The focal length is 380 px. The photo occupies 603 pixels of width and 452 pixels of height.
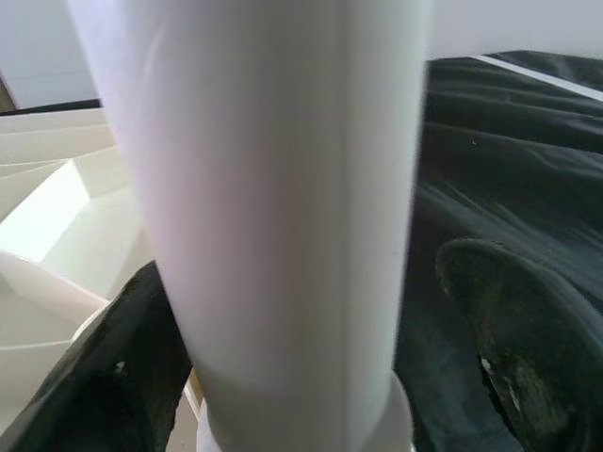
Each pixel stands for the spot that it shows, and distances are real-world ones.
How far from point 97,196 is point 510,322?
33.3cm

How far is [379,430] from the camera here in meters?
0.072

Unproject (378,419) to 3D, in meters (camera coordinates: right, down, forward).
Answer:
(0.015, 0.038, 0.073)

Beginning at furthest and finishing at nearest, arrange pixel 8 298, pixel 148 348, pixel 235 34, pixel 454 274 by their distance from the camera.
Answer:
pixel 8 298 → pixel 454 274 → pixel 148 348 → pixel 235 34

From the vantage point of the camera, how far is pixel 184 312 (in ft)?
0.203

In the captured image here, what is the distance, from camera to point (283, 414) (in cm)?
6.3

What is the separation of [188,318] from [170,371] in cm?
1.3

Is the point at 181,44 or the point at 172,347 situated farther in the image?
the point at 172,347

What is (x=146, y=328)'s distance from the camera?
0.207 ft

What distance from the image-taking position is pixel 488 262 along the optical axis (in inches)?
3.07

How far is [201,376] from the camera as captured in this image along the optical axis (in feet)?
0.224

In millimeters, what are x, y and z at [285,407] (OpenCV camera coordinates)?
(-3, 31, 62)

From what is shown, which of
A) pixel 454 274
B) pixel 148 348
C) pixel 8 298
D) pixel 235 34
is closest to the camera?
pixel 235 34

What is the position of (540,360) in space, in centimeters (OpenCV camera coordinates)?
(4.0, 2.4, 6.3)

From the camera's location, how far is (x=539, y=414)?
64mm

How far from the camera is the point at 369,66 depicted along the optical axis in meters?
0.047

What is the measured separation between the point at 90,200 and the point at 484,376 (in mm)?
326

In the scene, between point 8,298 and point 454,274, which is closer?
point 454,274

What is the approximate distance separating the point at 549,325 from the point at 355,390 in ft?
0.113

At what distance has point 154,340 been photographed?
0.209ft

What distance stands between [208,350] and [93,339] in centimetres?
1.9

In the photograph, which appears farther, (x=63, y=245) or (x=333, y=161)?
(x=63, y=245)
